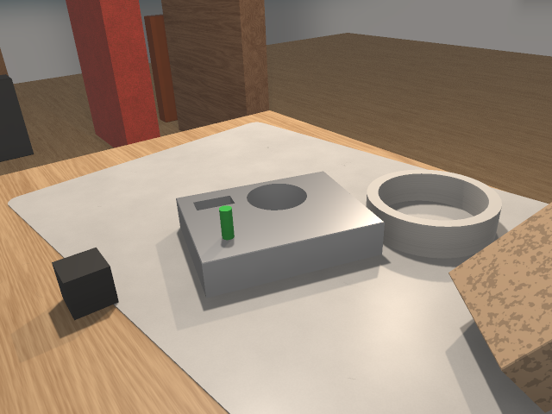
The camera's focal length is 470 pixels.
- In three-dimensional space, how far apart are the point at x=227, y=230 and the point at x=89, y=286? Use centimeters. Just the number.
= 8.5
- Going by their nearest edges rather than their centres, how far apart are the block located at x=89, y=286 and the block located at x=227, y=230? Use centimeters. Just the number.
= 5.0
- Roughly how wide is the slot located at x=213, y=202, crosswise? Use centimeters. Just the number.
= 1.4
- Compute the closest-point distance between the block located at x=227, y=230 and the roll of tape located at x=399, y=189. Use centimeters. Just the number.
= 0.7
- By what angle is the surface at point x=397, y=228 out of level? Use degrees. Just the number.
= 90
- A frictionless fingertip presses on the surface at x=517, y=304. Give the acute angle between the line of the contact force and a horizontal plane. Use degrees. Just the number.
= 48
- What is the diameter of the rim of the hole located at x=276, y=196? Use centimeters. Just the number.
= 4.4
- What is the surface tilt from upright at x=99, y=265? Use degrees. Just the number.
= 88
